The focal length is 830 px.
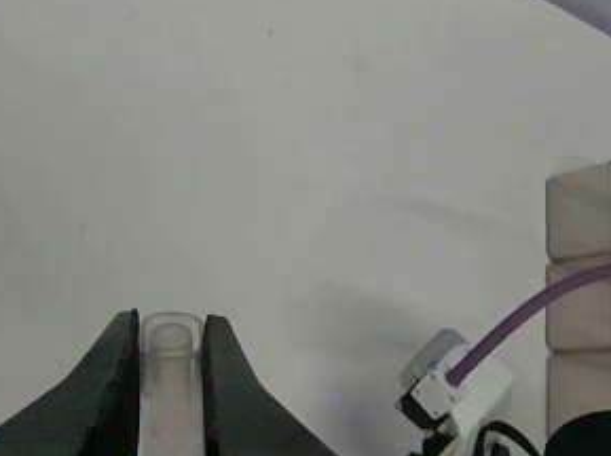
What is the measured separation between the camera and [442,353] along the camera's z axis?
43.6 centimetres

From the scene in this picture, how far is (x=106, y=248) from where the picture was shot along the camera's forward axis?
466 mm

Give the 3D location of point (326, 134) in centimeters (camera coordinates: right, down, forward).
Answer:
(1.4, -6.7, 59.3)

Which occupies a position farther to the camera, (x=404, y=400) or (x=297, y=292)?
(x=297, y=292)

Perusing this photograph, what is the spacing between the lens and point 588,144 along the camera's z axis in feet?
2.654

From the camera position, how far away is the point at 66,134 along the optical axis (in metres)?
0.461

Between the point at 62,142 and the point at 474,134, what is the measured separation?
1.208 ft

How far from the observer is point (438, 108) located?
678 mm

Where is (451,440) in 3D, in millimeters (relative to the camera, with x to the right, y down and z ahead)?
(72, 107, 428)

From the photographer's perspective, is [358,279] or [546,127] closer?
[358,279]

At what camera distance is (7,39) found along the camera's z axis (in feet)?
1.468

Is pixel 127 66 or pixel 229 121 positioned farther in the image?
pixel 229 121

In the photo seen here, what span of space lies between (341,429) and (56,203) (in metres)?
0.243

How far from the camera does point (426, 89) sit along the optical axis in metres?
0.672

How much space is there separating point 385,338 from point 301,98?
0.180 metres

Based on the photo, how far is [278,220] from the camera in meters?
0.551

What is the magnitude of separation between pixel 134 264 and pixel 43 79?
0.119m
